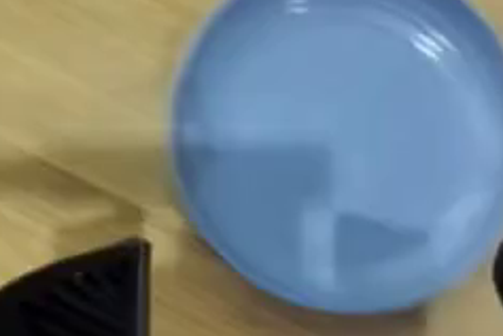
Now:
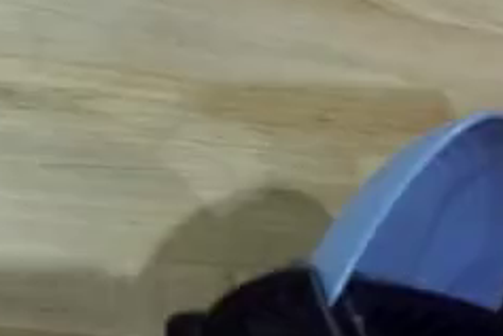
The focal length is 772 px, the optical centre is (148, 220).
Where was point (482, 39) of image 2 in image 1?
out of view
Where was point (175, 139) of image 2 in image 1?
out of view
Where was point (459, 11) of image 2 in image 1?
out of view
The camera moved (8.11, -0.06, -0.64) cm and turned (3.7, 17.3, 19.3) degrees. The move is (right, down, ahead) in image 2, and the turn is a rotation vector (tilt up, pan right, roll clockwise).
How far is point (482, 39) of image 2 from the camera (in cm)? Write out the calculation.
Same point in image 1: out of view, so can't triangulate
Depth by eye ≈ 52.7 cm
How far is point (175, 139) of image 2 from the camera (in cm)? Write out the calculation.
Same point in image 1: out of view, so can't triangulate
Depth by eye ≈ 46.1 cm
